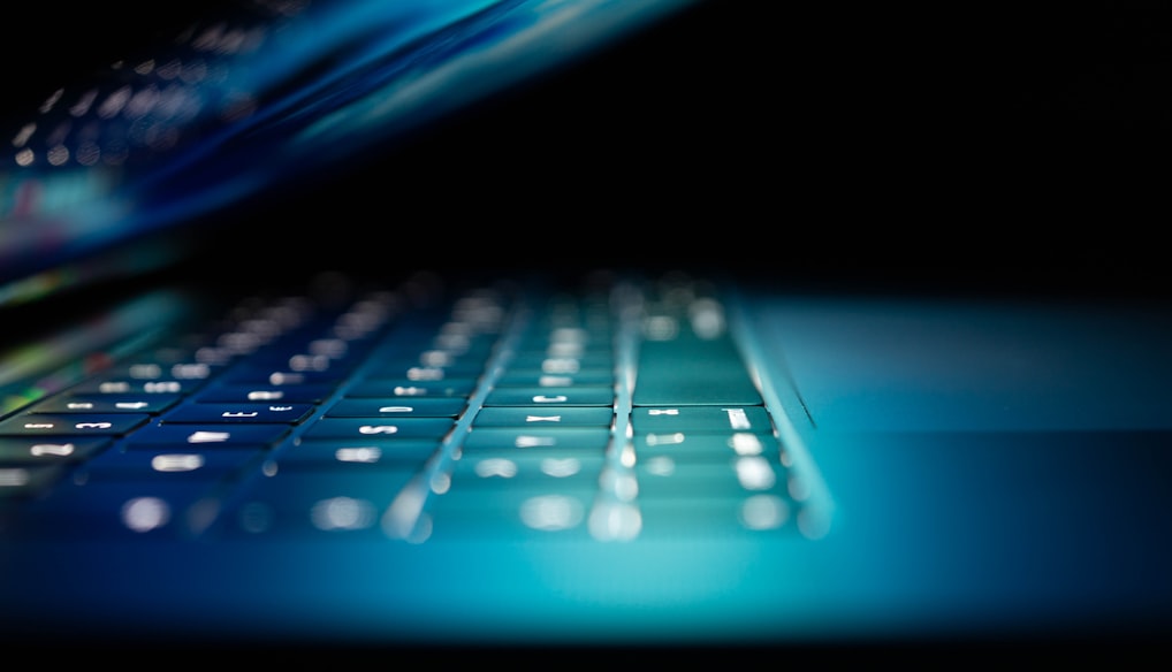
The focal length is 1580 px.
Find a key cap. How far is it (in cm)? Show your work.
Position in the image: (693, 374)
Opposite edges: (639, 371), (752, 380)
Size in the image = √((752 - 639)² + (380 - 371)²) = 113 px
Physical size ≈ 1.6 cm
Depth = focal length · physical size / size in the image = 1580 · 1.6 / 113 = 22.4 cm
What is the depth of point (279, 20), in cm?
22.9
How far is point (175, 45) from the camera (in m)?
0.228
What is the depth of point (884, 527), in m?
0.166
